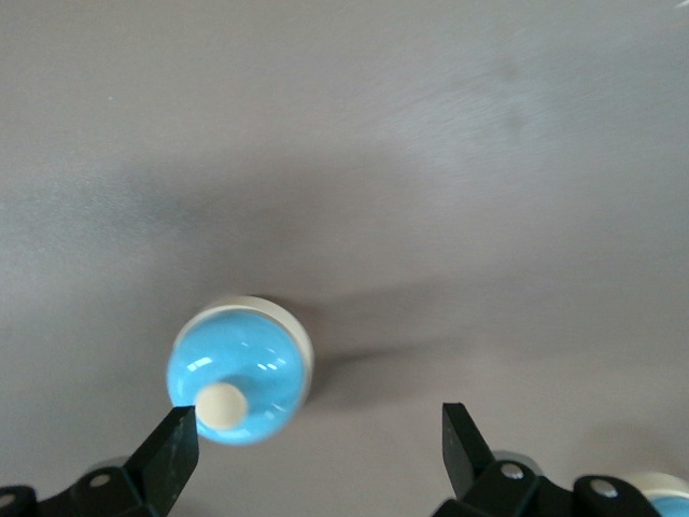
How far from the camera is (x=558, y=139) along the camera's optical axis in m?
0.179

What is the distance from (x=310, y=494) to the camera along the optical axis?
8.62 inches

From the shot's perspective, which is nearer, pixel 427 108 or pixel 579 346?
pixel 427 108

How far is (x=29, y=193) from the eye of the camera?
0.186 meters

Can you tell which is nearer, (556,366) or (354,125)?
(354,125)

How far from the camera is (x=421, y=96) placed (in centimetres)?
17.6

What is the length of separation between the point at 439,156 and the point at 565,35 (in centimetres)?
7.0

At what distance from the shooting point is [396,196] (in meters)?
0.185

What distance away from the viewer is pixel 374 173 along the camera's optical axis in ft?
0.601

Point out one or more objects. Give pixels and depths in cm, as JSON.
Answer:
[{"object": "bell", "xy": [239, 369], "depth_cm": 16.4}]

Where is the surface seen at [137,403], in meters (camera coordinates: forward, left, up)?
(0.208, 0.106, -0.072)

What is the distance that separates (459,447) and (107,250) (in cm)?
17.1

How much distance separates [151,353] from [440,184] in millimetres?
159

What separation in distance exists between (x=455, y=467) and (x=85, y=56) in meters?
0.213

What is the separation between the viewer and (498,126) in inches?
7.02

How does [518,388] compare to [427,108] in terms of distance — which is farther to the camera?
[518,388]

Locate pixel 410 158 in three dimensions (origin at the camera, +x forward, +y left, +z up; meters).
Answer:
(0.181, -0.028, 0.044)

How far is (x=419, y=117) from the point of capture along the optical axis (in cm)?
17.8
